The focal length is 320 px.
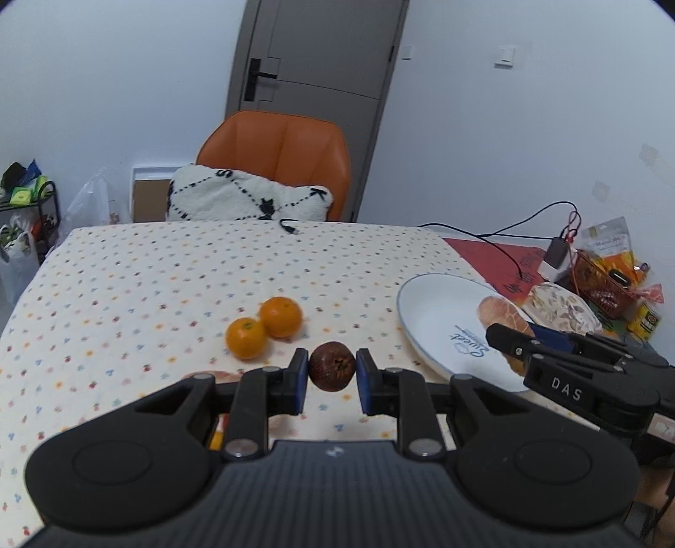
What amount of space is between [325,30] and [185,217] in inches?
52.12

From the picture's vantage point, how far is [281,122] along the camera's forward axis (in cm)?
91.7

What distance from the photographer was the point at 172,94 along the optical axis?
1238 millimetres

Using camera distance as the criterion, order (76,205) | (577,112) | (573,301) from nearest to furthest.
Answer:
(573,301) → (577,112) → (76,205)

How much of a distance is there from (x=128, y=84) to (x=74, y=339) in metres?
1.577

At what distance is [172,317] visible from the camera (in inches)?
11.98

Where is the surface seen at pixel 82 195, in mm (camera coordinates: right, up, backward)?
(-1200, 412, -1095)

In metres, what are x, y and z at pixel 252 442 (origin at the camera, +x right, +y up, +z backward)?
(-0.018, -0.036, -0.062)

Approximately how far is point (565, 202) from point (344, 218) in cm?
144.3

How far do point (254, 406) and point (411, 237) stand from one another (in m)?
0.582

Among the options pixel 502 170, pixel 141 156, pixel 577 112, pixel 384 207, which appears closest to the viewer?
pixel 577 112

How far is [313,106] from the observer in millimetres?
1545

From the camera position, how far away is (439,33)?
3.709 feet

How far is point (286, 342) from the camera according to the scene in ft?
1.028

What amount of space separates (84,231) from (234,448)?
0.538 meters

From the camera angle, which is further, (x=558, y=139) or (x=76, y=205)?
(x=76, y=205)

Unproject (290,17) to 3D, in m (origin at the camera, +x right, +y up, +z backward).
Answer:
(-0.228, 1.377, -1.190)

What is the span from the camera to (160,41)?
1039mm

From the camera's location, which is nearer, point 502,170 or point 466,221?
point 502,170

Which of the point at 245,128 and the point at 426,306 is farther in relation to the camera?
the point at 245,128

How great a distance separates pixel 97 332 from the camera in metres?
0.255

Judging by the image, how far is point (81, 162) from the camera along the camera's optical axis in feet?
3.956

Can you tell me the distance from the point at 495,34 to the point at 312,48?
94.8cm
